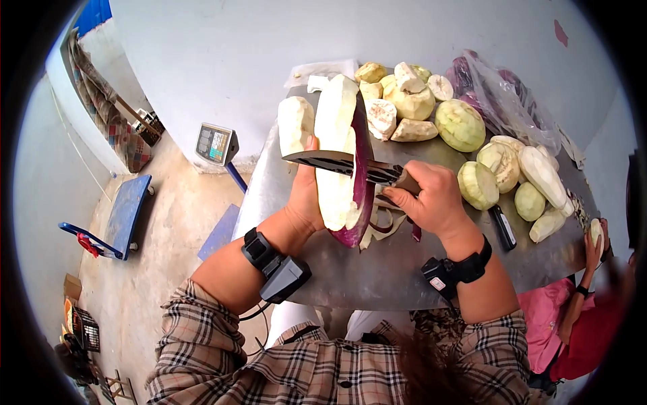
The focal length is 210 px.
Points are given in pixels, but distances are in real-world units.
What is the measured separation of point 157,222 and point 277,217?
1.658m

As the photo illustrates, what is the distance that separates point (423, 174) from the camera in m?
0.225

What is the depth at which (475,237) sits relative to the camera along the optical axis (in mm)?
217

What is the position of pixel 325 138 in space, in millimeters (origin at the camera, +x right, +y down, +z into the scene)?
(-2, -73, 233)

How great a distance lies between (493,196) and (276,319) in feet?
2.217

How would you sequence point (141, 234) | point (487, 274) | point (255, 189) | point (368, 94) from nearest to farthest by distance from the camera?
point (487, 274), point (255, 189), point (368, 94), point (141, 234)

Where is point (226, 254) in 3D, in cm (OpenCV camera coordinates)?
(-13.2, 6.9, 24.1)

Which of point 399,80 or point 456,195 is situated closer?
point 456,195

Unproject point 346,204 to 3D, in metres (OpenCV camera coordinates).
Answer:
(0.021, 0.003, 0.230)

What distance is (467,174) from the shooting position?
1.061ft

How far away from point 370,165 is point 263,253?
0.166m

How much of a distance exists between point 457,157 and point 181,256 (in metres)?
1.550

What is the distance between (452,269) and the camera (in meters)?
0.239

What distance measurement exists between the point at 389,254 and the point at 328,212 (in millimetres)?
140

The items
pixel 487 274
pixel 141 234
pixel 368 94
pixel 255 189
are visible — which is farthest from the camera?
pixel 141 234

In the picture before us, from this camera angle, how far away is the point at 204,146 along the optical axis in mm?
742

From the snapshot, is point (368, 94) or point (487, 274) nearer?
point (487, 274)

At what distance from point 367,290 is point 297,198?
0.565 ft

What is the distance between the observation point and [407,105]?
40.3cm

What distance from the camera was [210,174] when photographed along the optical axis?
4.747 feet

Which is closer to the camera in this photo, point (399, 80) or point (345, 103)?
point (345, 103)

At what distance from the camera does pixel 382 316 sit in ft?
1.678

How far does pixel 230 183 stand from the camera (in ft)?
4.420
